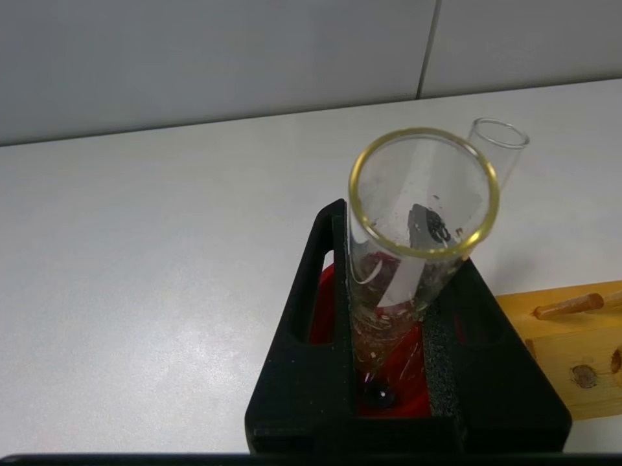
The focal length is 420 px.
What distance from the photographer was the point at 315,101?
0.317m

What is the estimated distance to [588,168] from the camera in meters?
0.285

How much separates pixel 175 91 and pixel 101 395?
207mm

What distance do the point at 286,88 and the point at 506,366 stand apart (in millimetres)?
267

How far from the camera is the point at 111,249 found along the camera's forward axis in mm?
305

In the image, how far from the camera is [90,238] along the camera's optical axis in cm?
31.0

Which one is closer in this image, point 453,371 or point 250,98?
point 453,371

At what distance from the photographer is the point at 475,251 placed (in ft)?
0.900

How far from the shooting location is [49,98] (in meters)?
0.300

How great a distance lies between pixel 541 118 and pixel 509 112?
24 millimetres

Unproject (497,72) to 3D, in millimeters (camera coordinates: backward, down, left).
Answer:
(-298, -119, -138)

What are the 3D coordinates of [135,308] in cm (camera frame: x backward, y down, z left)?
(-28.9, 5.1, 11.7)

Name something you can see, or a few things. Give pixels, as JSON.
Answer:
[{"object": "emptied clear glass tube", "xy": [416, 220]}]

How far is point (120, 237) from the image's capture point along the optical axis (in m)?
0.307

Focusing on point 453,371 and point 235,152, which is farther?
point 235,152

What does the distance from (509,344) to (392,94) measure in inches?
10.63

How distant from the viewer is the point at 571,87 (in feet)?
1.009

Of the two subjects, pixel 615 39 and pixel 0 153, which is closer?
pixel 615 39
